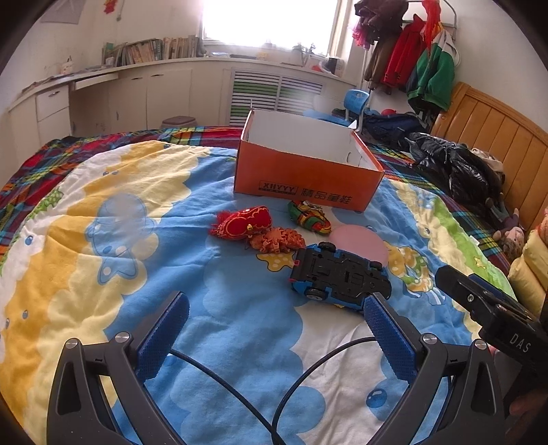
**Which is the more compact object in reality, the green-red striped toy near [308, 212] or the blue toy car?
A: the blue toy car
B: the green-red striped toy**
B

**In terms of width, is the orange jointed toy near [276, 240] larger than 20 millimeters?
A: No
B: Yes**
B

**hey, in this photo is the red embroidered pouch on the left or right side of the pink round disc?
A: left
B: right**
A

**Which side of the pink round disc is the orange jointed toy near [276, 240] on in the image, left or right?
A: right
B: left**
B

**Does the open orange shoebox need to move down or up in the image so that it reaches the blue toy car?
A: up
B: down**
B

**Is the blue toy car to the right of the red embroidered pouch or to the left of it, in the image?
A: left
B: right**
B

